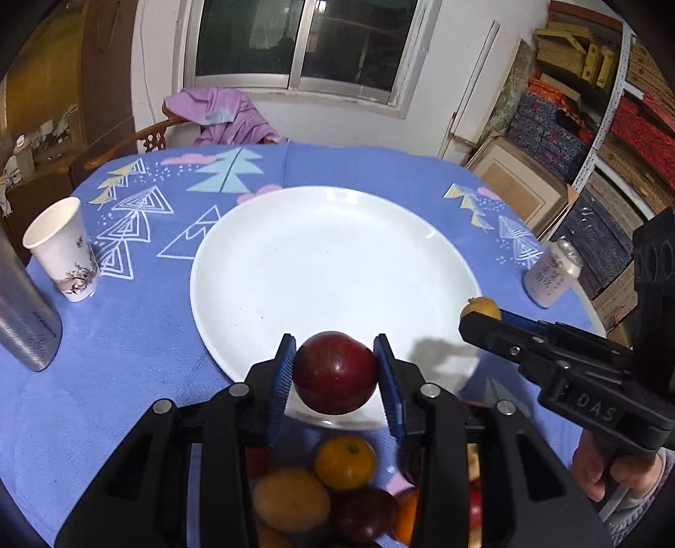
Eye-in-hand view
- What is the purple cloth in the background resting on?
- The purple cloth is draped over a wooden chair.
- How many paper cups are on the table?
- One paper cup
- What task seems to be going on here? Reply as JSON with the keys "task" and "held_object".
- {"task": "moving fruit onto a plate", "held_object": "dark red round fruit"}
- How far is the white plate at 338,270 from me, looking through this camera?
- 0.248 meters
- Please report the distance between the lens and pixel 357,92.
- 1.091 meters
